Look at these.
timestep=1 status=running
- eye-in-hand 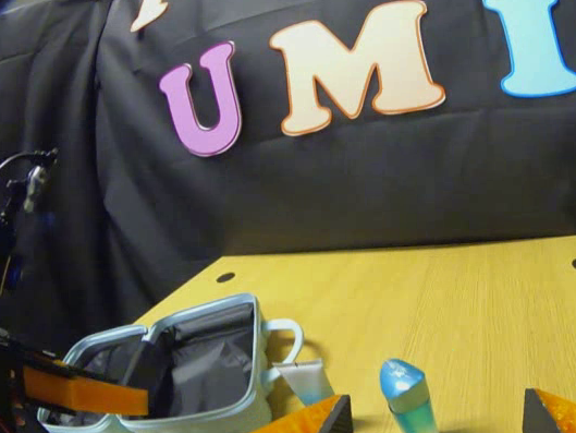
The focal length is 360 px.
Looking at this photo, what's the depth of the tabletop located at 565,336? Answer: around 328 millimeters
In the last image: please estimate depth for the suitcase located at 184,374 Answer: around 535 millimeters
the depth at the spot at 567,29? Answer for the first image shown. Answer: around 452 millimeters
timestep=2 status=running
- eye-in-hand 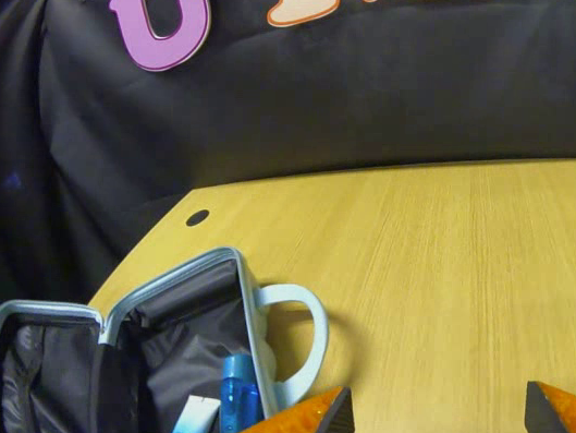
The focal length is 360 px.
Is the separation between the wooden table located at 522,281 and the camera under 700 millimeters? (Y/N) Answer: Y
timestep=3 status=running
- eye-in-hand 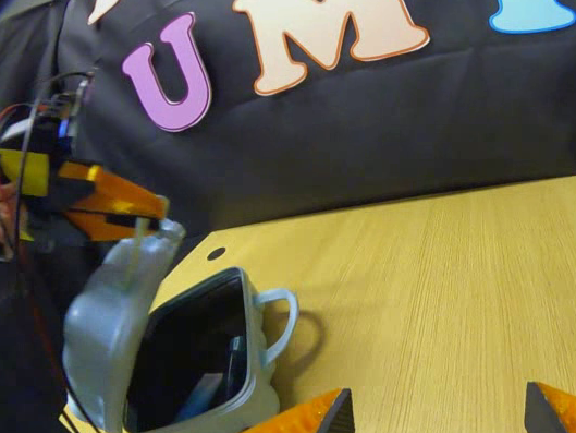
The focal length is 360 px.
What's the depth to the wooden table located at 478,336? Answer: around 334 millimeters
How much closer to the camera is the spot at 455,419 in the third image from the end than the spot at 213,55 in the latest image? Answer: 438 millimeters
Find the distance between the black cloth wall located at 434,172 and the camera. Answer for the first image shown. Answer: around 686 millimeters
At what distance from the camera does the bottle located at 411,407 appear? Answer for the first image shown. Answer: around 234 millimeters
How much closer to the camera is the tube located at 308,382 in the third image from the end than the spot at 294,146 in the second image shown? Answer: 353 millimeters
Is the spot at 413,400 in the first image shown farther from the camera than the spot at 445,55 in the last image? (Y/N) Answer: N
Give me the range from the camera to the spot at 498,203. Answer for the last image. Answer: around 567 millimeters
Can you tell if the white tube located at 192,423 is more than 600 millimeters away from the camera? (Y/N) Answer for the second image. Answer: N
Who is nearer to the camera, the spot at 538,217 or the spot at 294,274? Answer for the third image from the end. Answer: the spot at 538,217
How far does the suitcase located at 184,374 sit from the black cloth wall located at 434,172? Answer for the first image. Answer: around 663 millimeters
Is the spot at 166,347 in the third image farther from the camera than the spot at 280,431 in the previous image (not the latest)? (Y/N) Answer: Y
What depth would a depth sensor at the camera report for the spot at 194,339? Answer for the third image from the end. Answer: around 639 millimeters
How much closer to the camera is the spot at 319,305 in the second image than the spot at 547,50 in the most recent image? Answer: 112 millimeters
